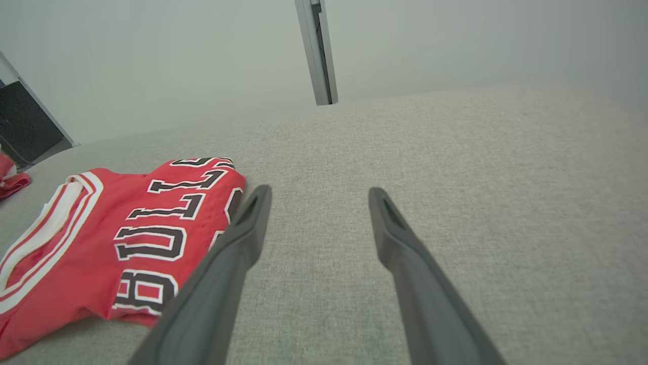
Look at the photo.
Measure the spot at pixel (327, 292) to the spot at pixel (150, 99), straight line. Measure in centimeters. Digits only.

87.2

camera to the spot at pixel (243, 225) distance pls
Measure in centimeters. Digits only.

8.4

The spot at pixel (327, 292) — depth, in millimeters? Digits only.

158

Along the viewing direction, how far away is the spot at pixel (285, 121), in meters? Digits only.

0.377

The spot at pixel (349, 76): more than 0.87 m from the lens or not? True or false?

false

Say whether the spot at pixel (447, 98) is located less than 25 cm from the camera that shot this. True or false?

false

